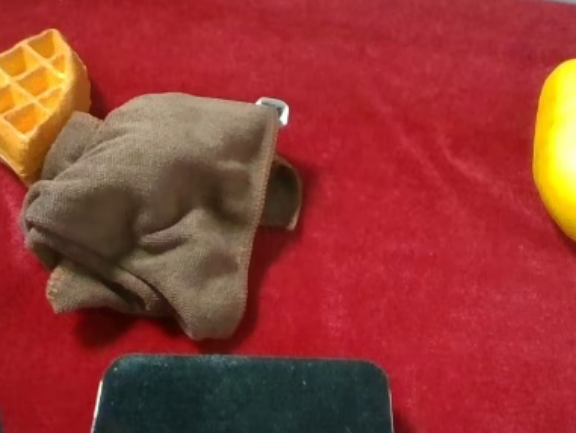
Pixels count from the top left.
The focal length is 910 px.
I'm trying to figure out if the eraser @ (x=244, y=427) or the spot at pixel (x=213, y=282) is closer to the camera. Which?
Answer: the eraser @ (x=244, y=427)
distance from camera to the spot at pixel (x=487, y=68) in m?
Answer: 0.560 meters
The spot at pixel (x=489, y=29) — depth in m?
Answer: 0.588 meters
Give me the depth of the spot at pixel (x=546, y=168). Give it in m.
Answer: 0.464 meters
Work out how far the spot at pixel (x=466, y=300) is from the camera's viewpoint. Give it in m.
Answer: 0.439 meters
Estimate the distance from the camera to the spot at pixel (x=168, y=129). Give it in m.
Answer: 0.433 meters
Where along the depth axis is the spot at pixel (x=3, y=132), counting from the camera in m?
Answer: 0.454 meters
